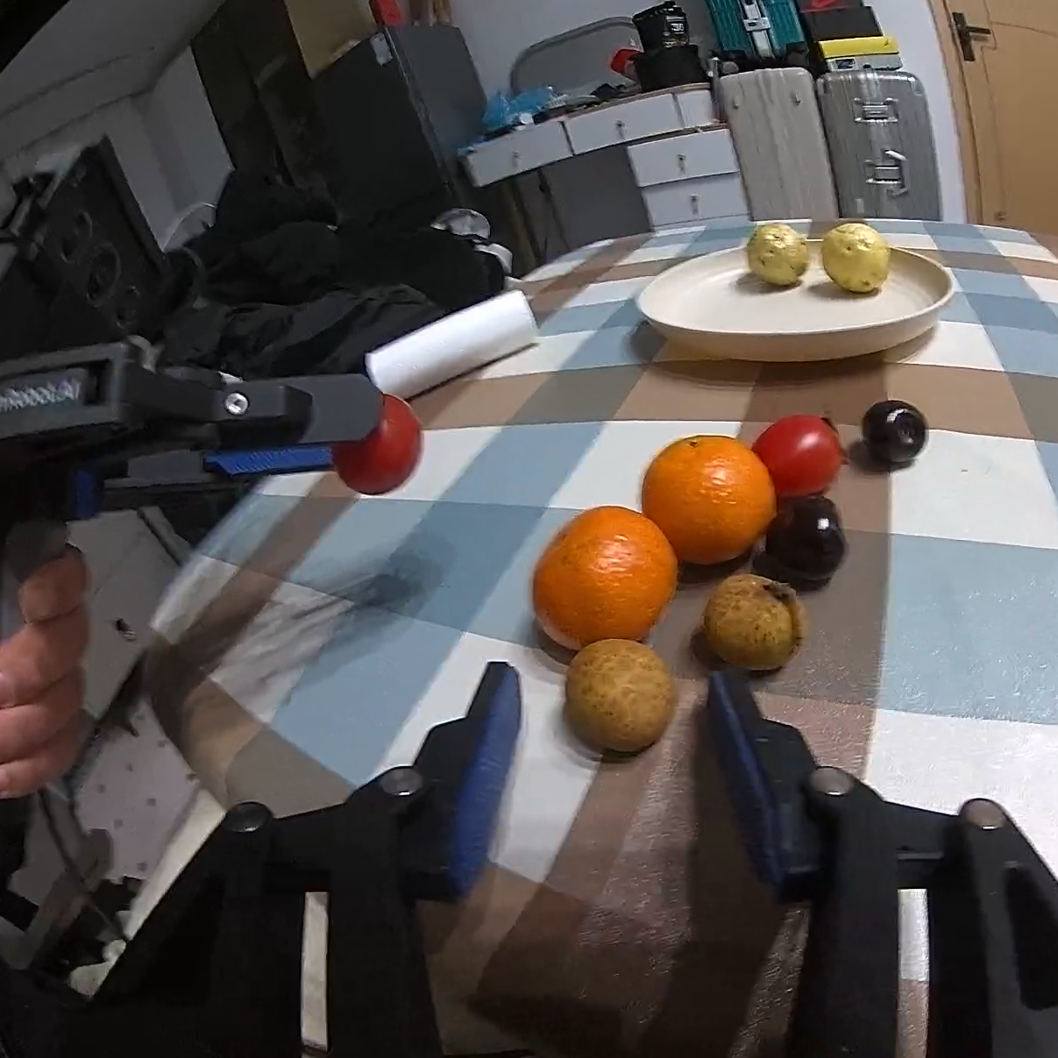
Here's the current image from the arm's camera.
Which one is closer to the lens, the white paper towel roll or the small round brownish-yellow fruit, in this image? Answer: Between the white paper towel roll and the small round brownish-yellow fruit, the one closer to the camera is the small round brownish-yellow fruit.
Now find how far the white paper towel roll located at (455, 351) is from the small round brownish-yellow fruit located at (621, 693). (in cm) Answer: The distance of the small round brownish-yellow fruit from the white paper towel roll is about 32.9 centimeters.
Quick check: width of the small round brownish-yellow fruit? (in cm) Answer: The small round brownish-yellow fruit is approximately 2.8 centimeters in width.
